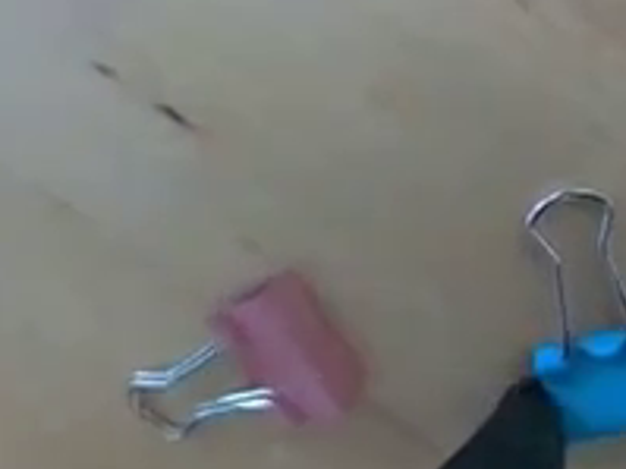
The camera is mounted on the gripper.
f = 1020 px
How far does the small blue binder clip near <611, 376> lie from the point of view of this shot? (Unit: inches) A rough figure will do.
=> 4
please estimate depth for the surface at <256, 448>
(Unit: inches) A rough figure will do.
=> 5
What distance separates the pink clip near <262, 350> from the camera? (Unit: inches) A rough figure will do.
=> 4
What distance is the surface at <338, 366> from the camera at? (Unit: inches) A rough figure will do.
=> 4
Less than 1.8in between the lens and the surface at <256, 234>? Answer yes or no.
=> No
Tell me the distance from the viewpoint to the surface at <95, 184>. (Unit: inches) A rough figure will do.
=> 4
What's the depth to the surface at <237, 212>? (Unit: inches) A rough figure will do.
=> 4
